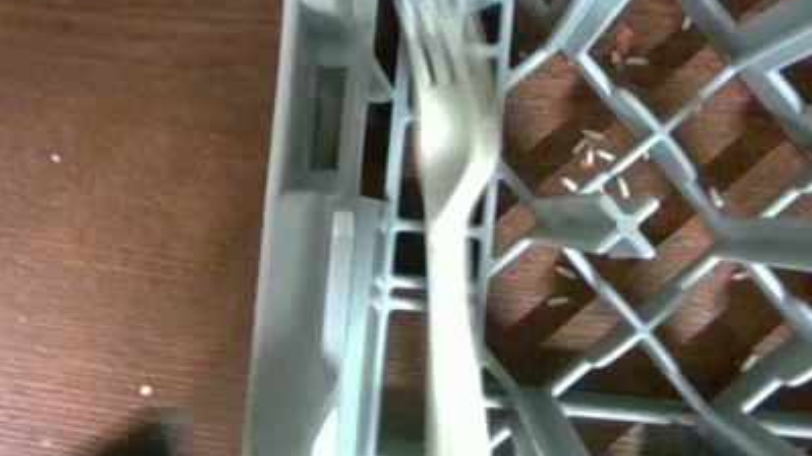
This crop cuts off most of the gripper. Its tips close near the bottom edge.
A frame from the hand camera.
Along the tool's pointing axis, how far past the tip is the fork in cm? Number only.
10.4
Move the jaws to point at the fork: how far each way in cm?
1.1 right / 1.8 up
